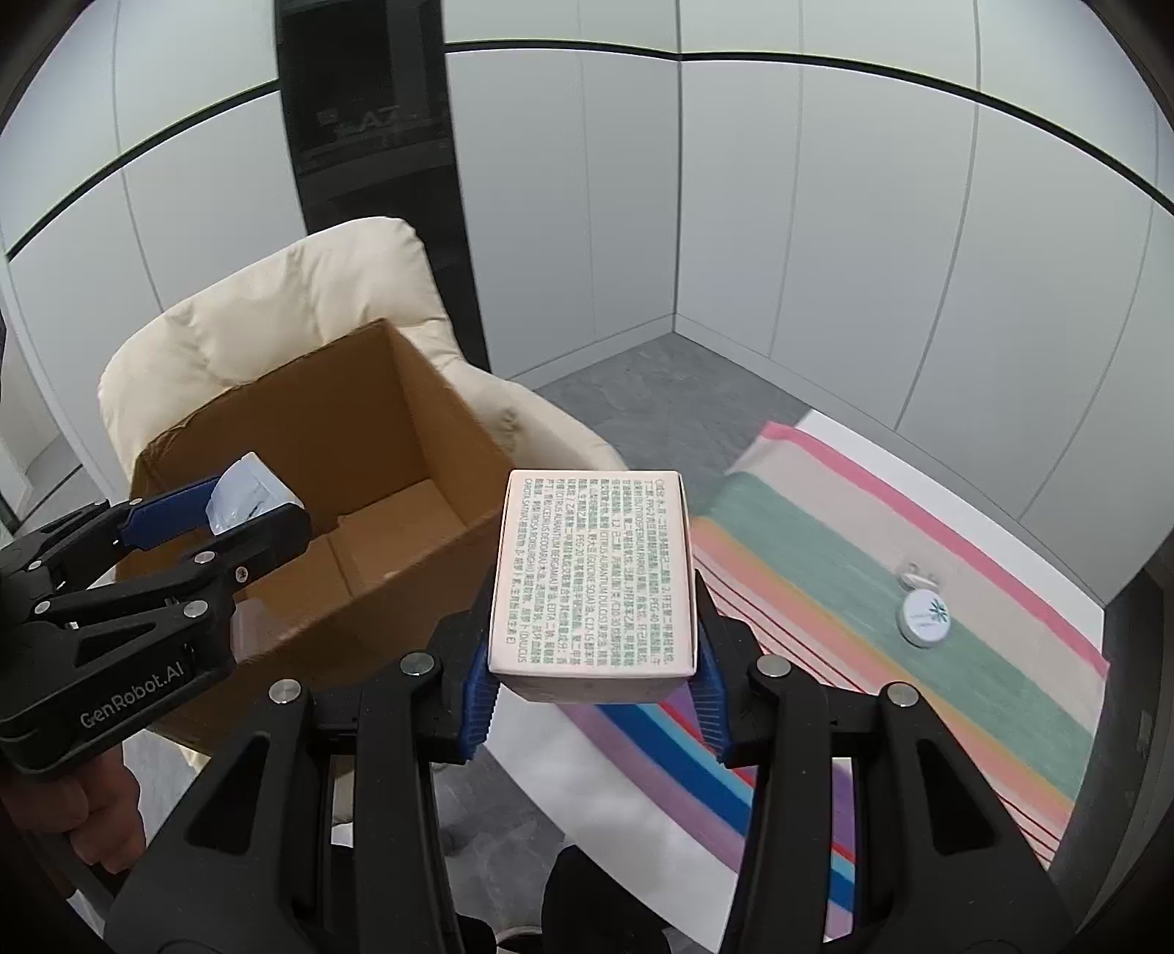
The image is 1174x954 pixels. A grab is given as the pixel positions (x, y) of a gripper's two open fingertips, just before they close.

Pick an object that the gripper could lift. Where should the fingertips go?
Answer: [[882, 616], [950, 606]]

